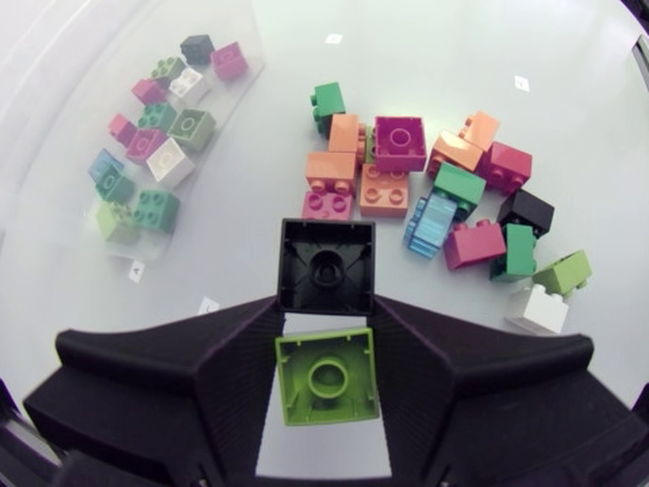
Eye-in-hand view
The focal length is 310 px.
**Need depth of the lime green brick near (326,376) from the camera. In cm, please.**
The camera is 10 cm from the lime green brick near (326,376).

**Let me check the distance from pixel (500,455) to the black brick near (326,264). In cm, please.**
It comes to 9 cm.

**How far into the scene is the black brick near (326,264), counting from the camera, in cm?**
Roughly 11 cm from the viewpoint.

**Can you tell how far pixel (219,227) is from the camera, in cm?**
I'd estimate 23 cm.

